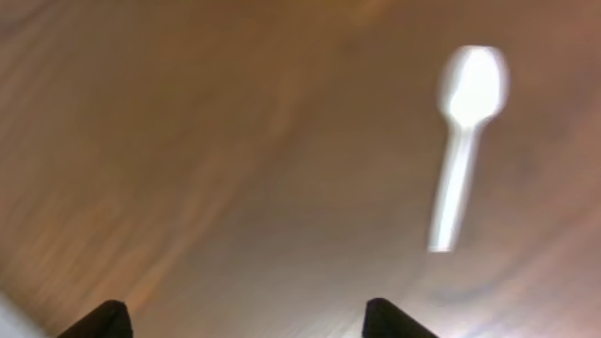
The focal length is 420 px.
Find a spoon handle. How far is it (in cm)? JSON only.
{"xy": [460, 153], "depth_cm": 34.1}
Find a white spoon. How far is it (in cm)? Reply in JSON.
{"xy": [474, 82], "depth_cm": 33.6}
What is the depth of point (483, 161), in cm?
33.8
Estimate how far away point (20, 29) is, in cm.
39.0
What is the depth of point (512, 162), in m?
0.34
